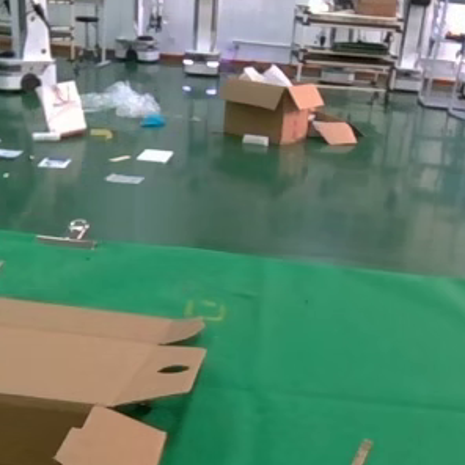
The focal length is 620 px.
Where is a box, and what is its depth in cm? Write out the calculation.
Position in the image: (272, 112)
Edge pixels: (225, 108), (308, 115)
Apparent size = √((308 - 225)² + (115 - 108)²) = 83 px
True size ≈ 54.7 cm
Distance from the camera = focal length × true size / apparent size = 620 × 54.7 / 83 = 408.6 cm
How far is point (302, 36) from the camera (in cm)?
536.1
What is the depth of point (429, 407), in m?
0.499
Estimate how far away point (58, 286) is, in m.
0.645
